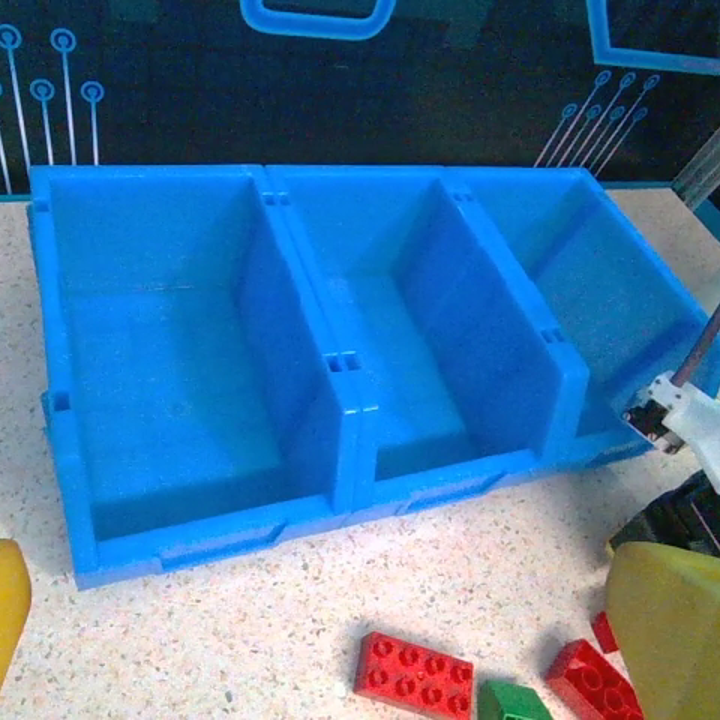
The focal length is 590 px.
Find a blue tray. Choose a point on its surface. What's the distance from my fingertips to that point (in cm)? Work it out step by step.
Where the fingertips would meet: pixel (313, 573), depth ≈ 9.3 cm
Blue tray: pixel (294, 351), depth ≈ 36.5 cm
Forward = object depth - fingertip depth = 36.5 - 9.3 = 27.2 cm
Right of the fingertips ≈ -0.8 cm
Down from the fingertips ≈ -3.9 cm
Total distance = √(forward² + right² + down²) = √(27.2² + (-0.8)² + (-3.9)²) = 27.5 cm
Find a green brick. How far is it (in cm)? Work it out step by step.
Location: (504, 693)
Opposite edges: (479, 700), (540, 700)
Size in pixels = 540 - 479 = 61 px
True size ≈ 3.5 cm
Depth = focal length · true size / size in pixels = 590 · 3.5 / 61 = 33.9 cm
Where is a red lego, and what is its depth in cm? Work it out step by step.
Location: (407, 675)
Opposite edges: (359, 660), (471, 697)
Size in pixels = √((471 - 359)² + (697 - 660)²) = 118 px
True size ≈ 6.7 cm
Depth = focal length · true size / size in pixels = 590 · 6.7 / 118 = 33.5 cm
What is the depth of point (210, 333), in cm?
45.1
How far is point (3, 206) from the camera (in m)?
0.48
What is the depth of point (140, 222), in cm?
39.7
